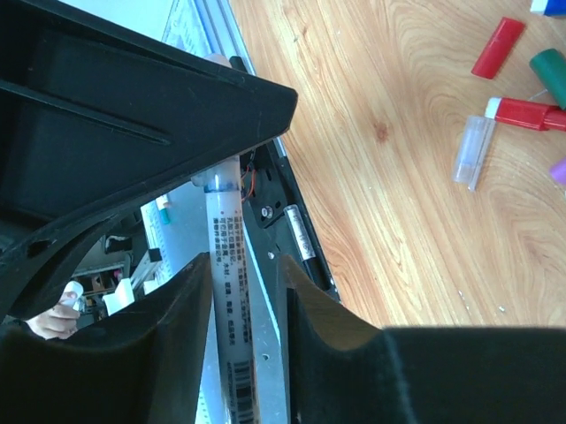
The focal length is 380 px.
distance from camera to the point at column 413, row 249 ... 281 mm
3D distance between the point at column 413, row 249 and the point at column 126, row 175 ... 228 mm
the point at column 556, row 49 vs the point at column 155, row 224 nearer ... The point at column 556, row 49
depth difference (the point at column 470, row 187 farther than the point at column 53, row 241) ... 138 mm
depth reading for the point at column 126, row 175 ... 104 mm
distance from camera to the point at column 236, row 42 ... 449 mm
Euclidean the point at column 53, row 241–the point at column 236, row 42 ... 407 mm
